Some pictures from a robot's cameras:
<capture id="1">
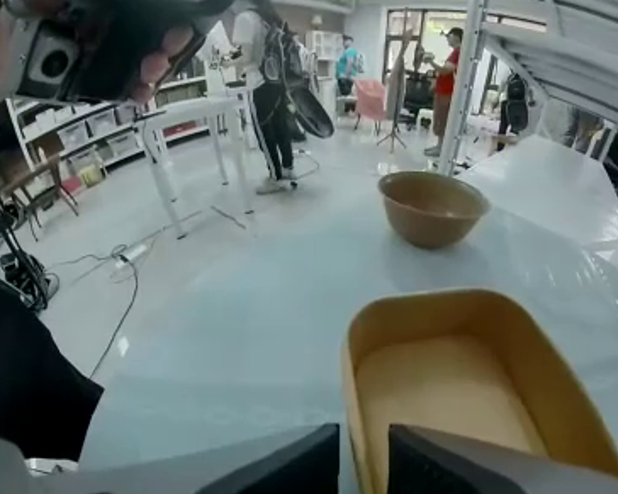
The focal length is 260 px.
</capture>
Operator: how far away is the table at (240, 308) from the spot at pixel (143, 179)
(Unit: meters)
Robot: Approx. 3.351 m
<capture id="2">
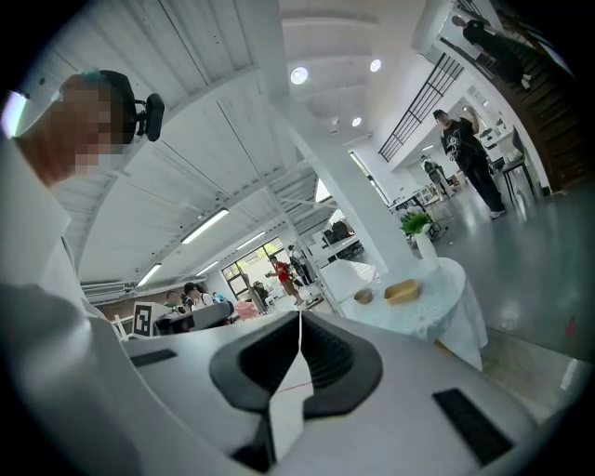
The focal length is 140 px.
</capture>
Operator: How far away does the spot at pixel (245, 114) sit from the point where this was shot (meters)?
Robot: Approx. 1.277 m
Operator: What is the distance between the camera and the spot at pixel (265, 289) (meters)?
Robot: Approx. 4.366 m
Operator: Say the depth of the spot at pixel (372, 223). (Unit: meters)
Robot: Approx. 0.895 m
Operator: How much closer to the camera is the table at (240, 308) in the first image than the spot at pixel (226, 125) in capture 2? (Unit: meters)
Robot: 1.080 m
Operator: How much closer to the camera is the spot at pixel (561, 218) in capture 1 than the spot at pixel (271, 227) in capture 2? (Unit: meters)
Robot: 3.901 m
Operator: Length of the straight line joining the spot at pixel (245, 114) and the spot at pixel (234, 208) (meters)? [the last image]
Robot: Approx. 2.086 m
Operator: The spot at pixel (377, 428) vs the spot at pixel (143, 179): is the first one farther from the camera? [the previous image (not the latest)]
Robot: No
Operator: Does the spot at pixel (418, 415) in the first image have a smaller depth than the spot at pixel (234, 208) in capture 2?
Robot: Yes
